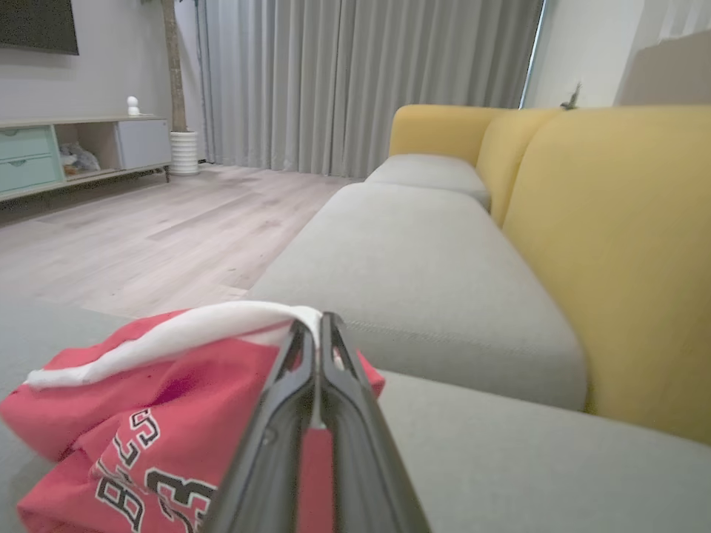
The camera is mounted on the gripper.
* **direct distance the garment located at [149, 414]–the spot at [50, 148]:** 2.46 m
* **z offset the spot at [126, 188] from the garment located at [149, 414]:** 2.46 m
* **camera-nearest of the spot at [699, 212] and the spot at [100, 239]:** the spot at [699, 212]
* **far object the spot at [487, 28] vs the spot at [50, 148]:** the spot at [487, 28]
* **closer one (the spot at [252, 85], the spot at [104, 24]):** the spot at [104, 24]
* **est. distance the spot at [126, 188] to the spot at [100, 239]:** 1.15 m
